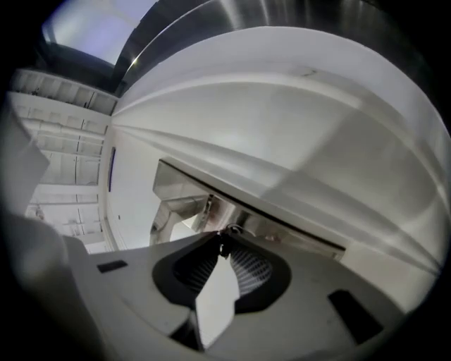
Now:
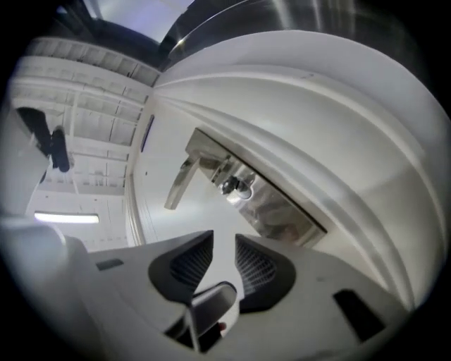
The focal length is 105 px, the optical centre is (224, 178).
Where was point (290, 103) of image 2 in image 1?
[284, 114]
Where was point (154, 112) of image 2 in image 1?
[115, 144]
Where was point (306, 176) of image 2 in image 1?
[321, 208]
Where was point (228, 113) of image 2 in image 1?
[196, 139]
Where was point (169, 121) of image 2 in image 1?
[130, 154]
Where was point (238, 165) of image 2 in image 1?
[226, 205]
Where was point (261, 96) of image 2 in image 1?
[239, 108]
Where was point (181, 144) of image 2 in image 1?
[148, 182]
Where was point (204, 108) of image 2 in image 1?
[164, 136]
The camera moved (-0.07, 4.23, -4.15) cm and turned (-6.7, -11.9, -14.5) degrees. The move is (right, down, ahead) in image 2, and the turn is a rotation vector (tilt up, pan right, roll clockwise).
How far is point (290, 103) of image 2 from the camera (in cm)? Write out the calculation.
Same point in image 1: (284, 114)
Lens distortion: too large to triangulate
Depth by eye ≈ 9.6 cm
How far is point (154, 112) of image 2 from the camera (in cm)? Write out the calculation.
Same point in image 1: (115, 144)
Lens distortion: too large to triangulate
Depth by eye ≈ 61.2 cm
